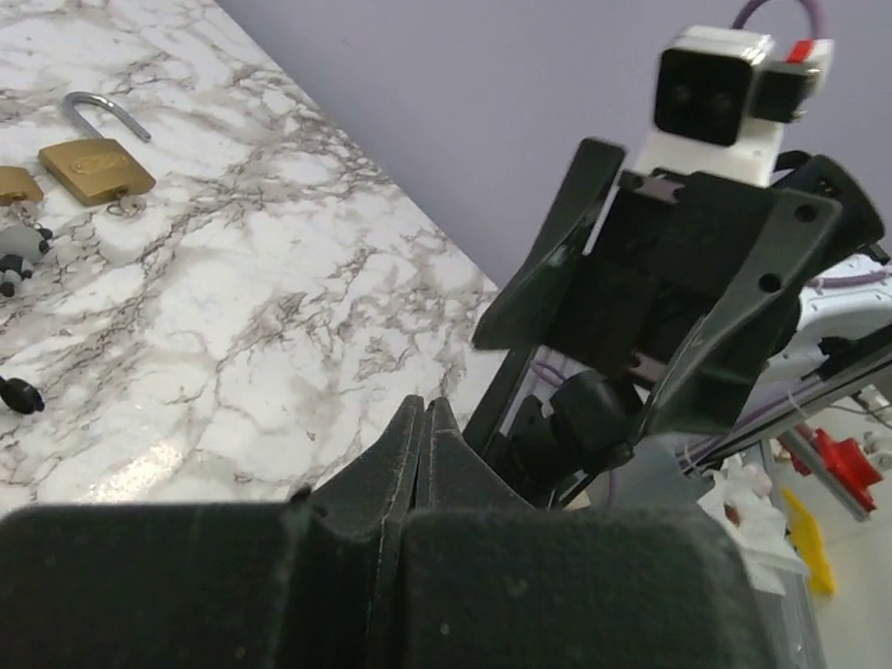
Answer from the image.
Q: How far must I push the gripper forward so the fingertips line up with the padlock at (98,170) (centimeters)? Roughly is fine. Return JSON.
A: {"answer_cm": 30}
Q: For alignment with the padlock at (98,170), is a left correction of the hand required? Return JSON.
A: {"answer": true}
